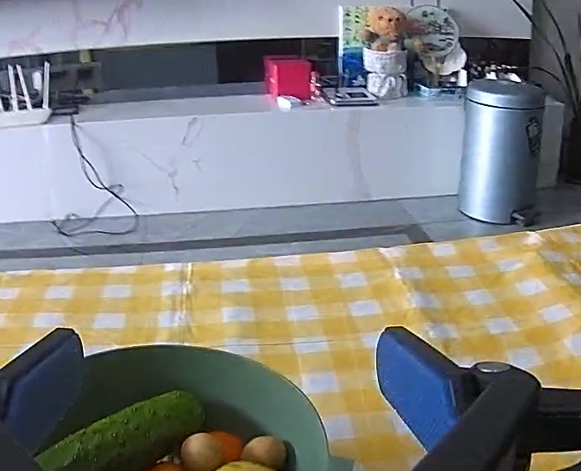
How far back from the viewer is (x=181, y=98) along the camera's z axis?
194.9 cm

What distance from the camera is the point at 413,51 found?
2000mm

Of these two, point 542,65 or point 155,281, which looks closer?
point 155,281

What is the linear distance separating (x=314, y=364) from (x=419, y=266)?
218 millimetres

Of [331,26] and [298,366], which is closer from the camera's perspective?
[298,366]

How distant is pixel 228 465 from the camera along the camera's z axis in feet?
1.12

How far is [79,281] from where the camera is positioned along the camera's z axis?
647 mm

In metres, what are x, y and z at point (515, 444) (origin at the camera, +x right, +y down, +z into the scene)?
(0.034, 0.032, 0.085)

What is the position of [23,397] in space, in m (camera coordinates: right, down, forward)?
(-0.048, 0.030, 0.103)

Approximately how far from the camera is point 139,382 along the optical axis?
40.8cm

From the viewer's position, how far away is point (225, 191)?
1.88m

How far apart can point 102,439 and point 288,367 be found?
0.23 m

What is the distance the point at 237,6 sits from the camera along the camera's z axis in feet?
6.26

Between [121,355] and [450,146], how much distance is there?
1.71m

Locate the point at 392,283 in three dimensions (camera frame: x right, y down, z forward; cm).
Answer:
(10.9, 5.2, 65.8)

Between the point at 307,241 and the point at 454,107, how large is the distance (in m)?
0.66

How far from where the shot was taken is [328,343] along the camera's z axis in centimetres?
55.6

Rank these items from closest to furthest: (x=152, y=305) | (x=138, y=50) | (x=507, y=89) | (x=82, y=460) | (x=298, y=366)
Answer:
(x=82, y=460)
(x=298, y=366)
(x=152, y=305)
(x=507, y=89)
(x=138, y=50)

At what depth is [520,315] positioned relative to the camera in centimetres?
59.1

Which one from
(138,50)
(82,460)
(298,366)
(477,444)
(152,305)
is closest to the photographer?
(477,444)

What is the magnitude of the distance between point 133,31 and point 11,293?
1.47m

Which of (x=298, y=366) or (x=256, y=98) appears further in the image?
(x=256, y=98)

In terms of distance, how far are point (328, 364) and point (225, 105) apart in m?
1.46
